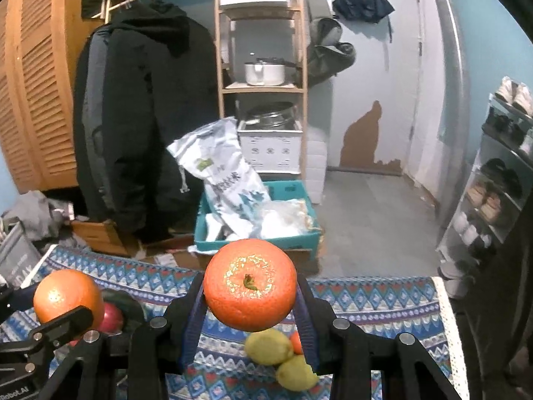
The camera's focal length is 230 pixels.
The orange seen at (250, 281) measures 40 mm across.
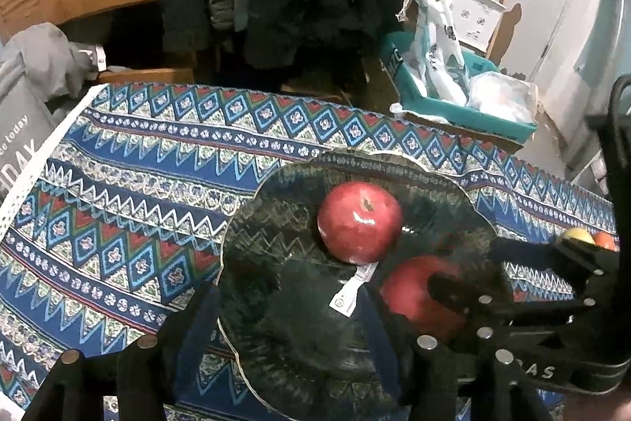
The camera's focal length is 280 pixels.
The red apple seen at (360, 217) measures 64 mm across.
